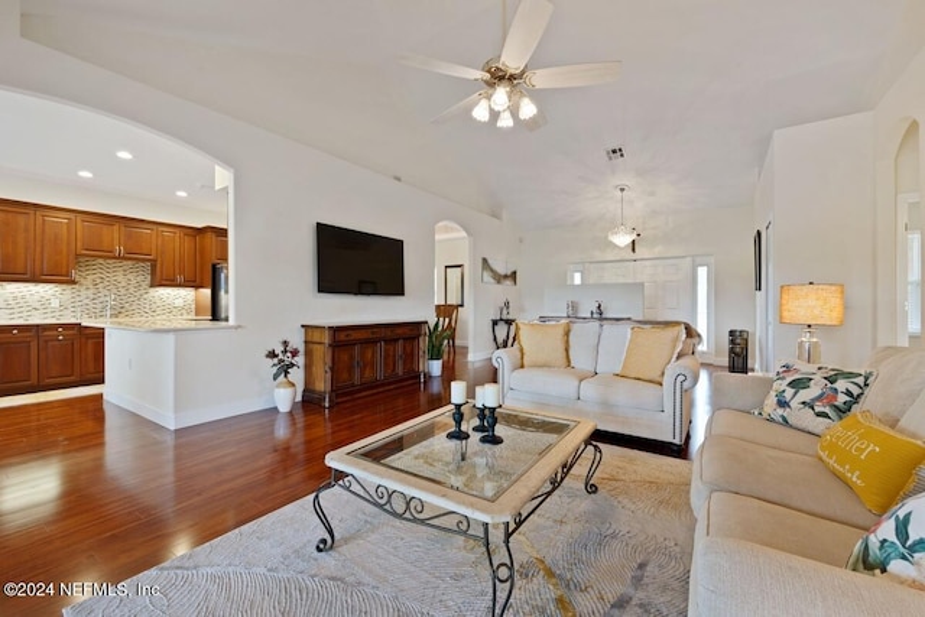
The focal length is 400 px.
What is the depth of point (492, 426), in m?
1.976
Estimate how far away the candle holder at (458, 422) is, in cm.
199.8
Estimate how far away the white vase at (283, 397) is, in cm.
388.0
